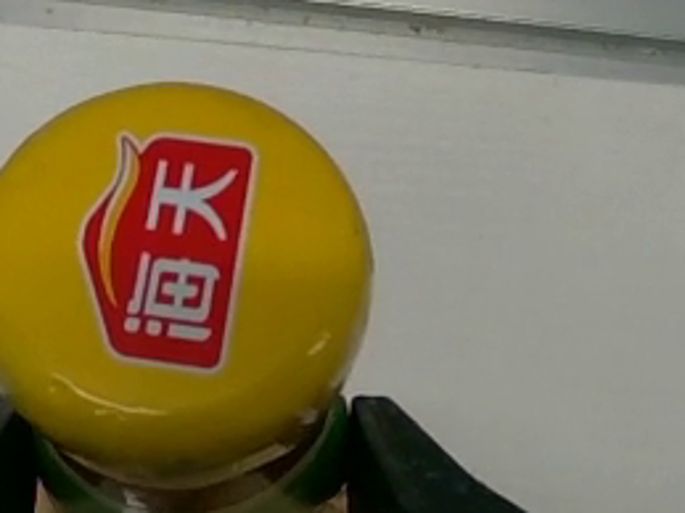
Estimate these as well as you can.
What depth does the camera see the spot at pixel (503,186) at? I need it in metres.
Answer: 0.296 m
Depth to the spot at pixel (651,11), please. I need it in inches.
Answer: 12.9 in
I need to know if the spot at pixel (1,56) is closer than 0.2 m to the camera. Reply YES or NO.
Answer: NO
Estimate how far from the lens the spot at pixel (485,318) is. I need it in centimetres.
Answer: 28.4 cm
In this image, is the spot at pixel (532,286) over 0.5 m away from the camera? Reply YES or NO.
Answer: NO
